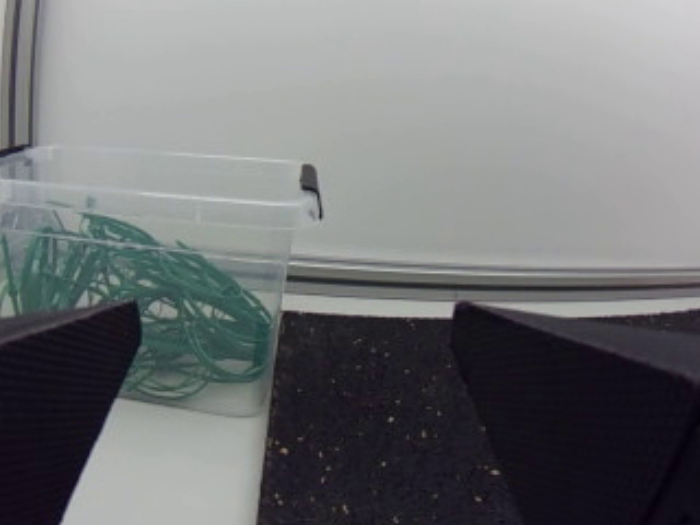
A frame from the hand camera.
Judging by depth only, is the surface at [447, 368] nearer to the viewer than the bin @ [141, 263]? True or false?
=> False
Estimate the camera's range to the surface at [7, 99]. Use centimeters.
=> 49.6 cm
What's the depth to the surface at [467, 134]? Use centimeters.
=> 61.8 cm
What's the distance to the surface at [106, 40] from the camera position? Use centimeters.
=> 53.1 cm
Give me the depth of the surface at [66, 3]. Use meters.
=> 0.506 m
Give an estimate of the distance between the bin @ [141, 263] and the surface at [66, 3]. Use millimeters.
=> 454 mm
